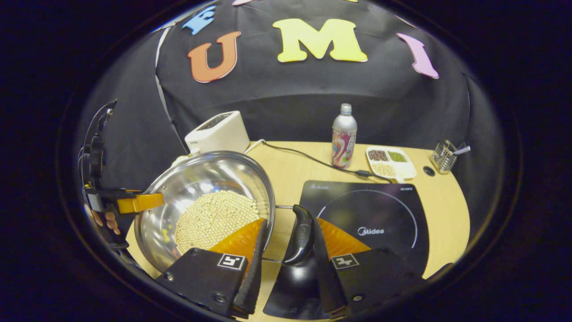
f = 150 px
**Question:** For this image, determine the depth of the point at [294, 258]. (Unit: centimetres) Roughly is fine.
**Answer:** 10 centimetres

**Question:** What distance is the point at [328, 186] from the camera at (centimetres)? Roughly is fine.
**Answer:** 30 centimetres

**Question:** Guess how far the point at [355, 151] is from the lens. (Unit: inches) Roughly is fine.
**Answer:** 18 inches

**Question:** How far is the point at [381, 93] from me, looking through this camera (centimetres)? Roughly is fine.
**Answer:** 43 centimetres

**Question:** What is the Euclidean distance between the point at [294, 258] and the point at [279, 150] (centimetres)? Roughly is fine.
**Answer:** 46 centimetres

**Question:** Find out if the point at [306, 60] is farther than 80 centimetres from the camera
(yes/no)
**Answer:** no

